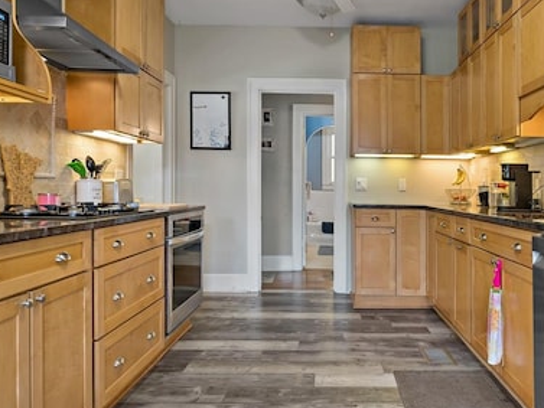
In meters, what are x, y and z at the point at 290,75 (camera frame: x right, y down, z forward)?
(0.19, -1.28, 5.47)

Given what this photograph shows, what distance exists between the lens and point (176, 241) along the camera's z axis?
10.9ft

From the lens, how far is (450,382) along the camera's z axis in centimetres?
272

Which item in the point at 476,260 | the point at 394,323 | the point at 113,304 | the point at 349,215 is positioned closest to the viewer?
the point at 113,304

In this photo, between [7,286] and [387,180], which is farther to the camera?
[387,180]

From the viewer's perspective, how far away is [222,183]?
5498 millimetres

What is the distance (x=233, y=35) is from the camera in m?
5.50

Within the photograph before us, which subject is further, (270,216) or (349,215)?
(270,216)

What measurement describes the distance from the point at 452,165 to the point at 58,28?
13.2ft

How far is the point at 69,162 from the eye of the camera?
3.33 meters

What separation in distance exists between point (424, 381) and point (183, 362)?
1365 mm

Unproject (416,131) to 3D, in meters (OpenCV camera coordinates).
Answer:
(1.36, -0.68, 5.06)

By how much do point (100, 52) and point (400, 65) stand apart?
310 cm

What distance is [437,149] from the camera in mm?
5061

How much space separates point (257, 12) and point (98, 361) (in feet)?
12.3

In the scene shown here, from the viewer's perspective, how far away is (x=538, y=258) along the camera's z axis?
6.50 feet

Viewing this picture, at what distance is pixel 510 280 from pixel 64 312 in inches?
75.3

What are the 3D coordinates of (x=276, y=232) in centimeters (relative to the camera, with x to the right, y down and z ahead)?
(6, 39, 712)

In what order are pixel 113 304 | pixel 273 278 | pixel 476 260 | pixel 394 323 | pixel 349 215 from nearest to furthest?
pixel 113 304
pixel 476 260
pixel 394 323
pixel 349 215
pixel 273 278

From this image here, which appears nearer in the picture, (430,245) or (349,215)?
(430,245)

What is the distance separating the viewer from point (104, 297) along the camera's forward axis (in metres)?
2.27

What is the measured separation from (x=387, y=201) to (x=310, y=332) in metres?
2.03

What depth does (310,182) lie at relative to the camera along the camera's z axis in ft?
32.7
